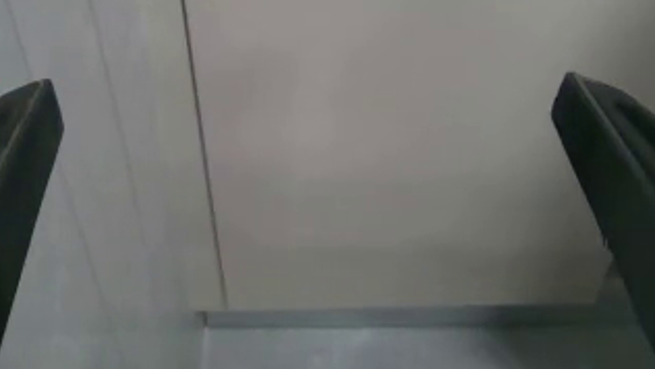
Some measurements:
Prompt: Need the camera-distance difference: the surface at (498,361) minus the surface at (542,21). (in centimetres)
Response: The surface at (498,361) is farther by 31.3cm.

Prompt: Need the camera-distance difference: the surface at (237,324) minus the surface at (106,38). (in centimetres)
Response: The surface at (237,324) is farther by 45.4cm.

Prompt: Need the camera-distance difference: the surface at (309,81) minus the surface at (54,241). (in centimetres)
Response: The surface at (309,81) is farther by 22.4cm.

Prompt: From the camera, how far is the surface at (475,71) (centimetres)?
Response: The depth is 53.5cm.

